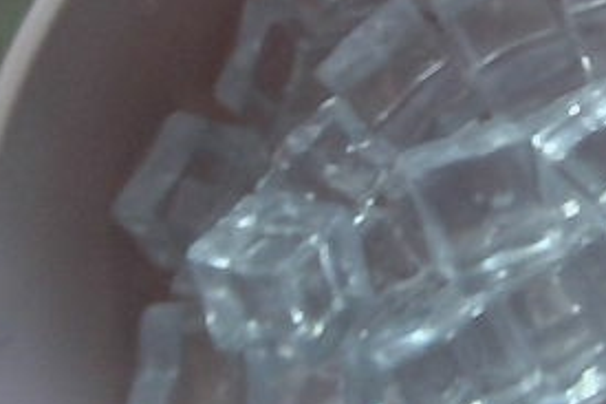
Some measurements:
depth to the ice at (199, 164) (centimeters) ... 19.3
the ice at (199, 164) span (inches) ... 1.1
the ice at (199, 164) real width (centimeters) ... 1.8
